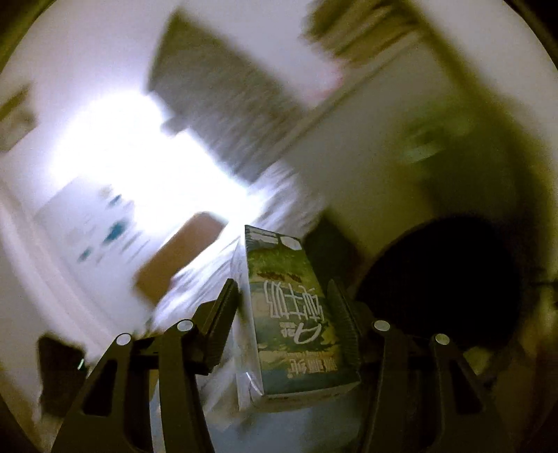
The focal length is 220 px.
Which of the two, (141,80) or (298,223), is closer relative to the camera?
(298,223)

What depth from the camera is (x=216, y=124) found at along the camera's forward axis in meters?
2.007

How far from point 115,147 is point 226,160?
202.4 cm

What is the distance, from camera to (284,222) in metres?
1.068

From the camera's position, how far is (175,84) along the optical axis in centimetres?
181.2

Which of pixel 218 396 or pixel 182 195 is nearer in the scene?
pixel 218 396

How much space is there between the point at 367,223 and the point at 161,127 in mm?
2839

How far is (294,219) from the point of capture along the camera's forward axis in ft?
3.542

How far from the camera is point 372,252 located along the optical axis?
0.720 meters

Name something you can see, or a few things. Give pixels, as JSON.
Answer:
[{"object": "black bin", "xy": [443, 278]}, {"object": "green milk carton", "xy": [289, 313]}]

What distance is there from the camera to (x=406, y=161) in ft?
1.110

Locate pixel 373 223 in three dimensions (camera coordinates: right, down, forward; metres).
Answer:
(0.295, -0.027, 0.641)

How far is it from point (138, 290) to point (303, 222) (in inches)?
88.74

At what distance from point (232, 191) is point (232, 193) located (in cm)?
2.6

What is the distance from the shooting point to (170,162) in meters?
2.703

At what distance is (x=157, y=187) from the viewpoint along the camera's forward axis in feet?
9.084

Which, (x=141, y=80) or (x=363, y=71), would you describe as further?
(x=141, y=80)

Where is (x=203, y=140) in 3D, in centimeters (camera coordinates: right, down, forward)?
(-87.5, -104.4, 222.8)
